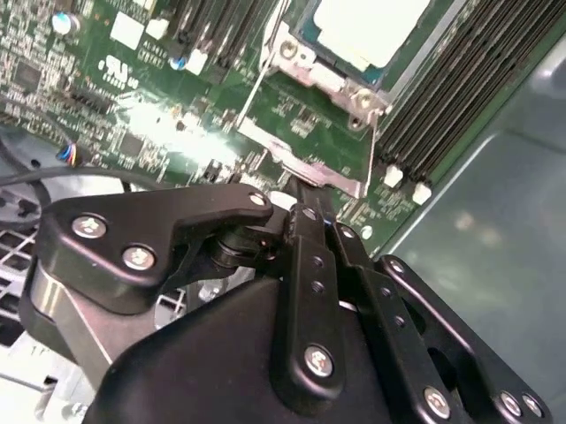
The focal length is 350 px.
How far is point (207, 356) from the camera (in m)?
0.061
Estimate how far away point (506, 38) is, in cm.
17.5
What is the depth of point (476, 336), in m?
0.100
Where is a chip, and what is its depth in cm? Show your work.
Position in the image: (26, 77)
Edge pixels: (22, 87), (32, 66)
Apparent span = sqrt((32 - 22)^2 + (87 - 66)^2) = 23 px
Physical span ≈ 1.2 cm
Depth = focal length * physical span / apparent span = 350 * 1.2 / 23 = 18.3 cm
